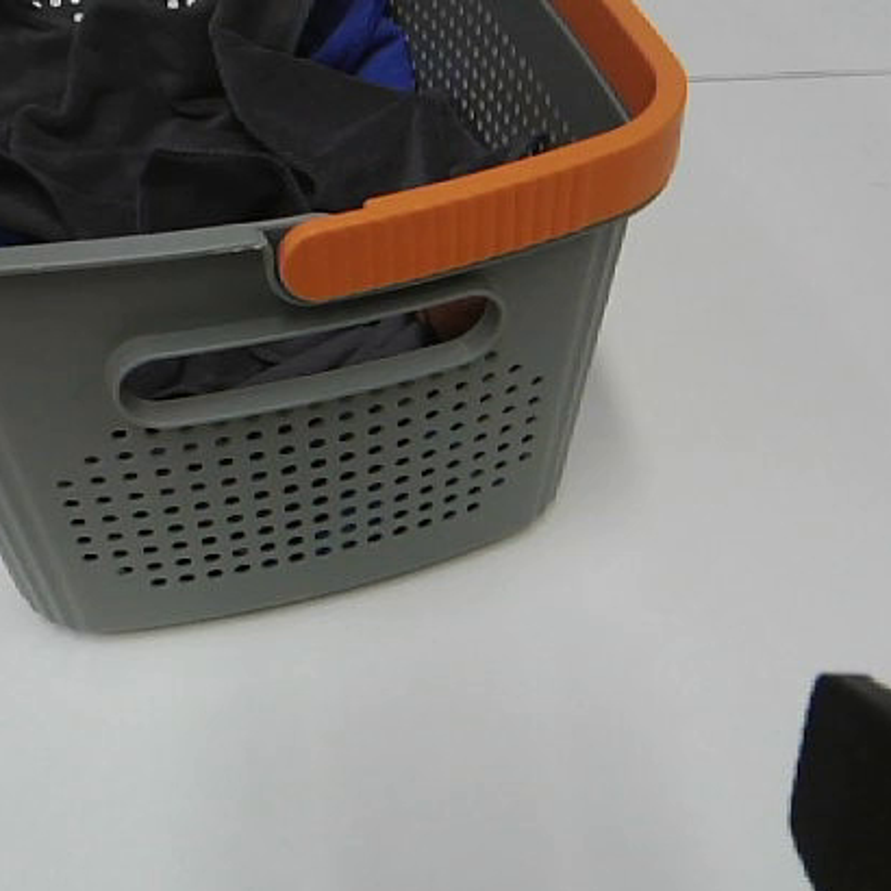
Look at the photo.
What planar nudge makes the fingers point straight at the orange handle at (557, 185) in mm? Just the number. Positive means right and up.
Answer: +54, +41
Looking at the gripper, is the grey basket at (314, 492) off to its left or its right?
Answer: left
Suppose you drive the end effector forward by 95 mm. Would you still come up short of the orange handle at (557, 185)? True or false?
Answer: True.
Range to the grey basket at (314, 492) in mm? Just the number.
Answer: 375
